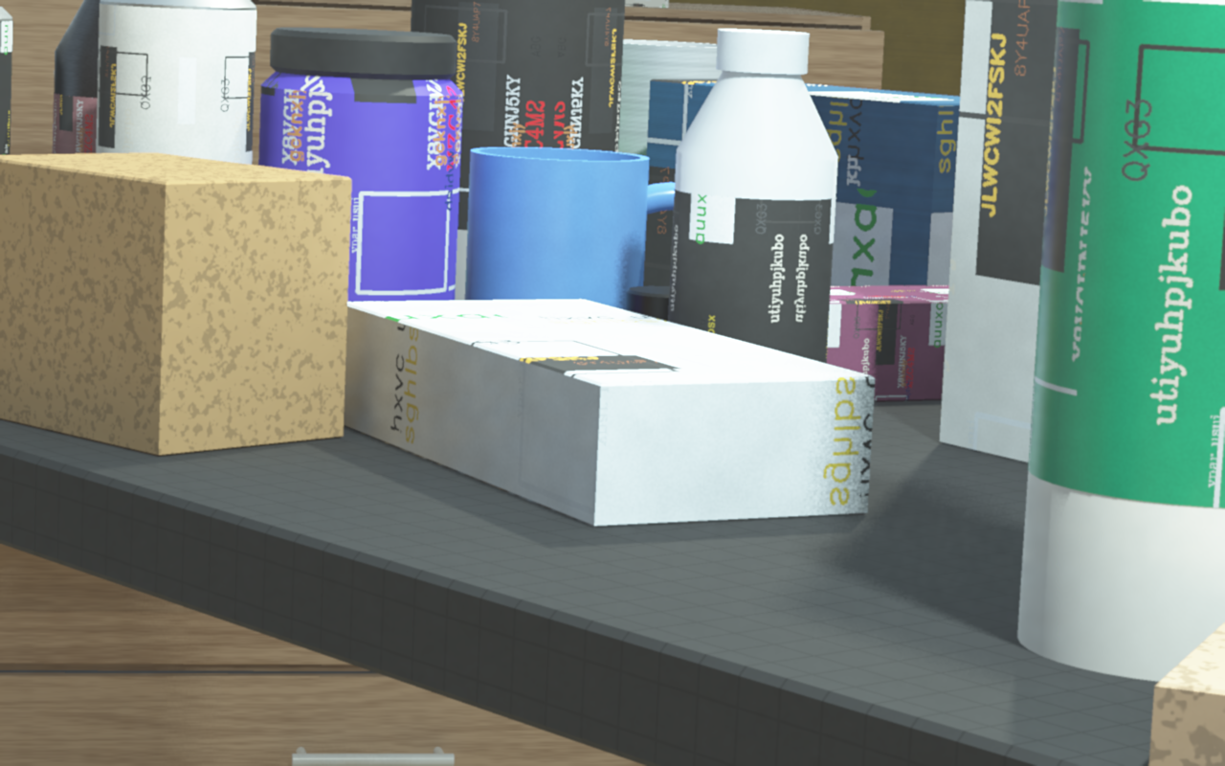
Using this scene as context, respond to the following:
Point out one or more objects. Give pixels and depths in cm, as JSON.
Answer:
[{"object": "bottle", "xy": [756, 202], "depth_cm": 102.4}]

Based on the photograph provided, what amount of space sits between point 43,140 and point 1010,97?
1.735 m

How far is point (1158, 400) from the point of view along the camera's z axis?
0.700 metres

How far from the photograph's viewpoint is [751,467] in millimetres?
881

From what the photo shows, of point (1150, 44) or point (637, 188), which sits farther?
point (637, 188)

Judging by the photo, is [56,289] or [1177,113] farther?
[56,289]

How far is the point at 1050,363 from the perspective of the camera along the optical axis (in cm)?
72.3

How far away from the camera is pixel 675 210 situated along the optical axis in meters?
1.046

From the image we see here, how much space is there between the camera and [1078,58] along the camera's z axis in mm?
710

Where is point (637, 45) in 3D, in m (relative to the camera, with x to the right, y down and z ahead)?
(0.011, -0.151, 1.424)

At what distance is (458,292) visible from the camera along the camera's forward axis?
128.8 cm

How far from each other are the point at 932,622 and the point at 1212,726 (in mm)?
153

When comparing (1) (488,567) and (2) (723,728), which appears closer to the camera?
(2) (723,728)

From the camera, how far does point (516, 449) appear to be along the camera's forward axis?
904mm

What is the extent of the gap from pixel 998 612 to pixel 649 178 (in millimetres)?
617

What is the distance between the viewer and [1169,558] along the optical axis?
2.308 ft

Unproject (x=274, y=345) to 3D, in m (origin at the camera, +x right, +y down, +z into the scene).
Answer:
(-0.103, -0.012, 0.970)

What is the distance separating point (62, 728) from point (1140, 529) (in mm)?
2178
